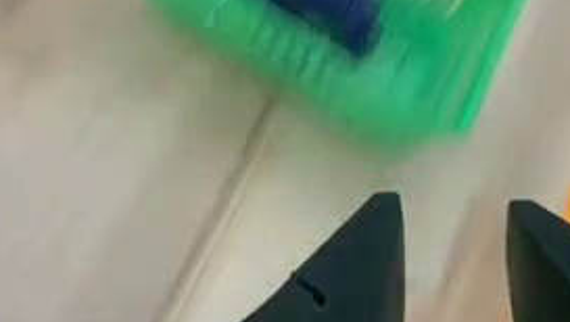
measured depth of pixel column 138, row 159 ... 29.4 cm.
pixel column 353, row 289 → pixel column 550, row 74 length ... 32.7 cm.
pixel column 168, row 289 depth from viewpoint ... 28.0 cm.
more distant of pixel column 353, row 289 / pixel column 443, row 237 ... Pixel column 443, row 237.
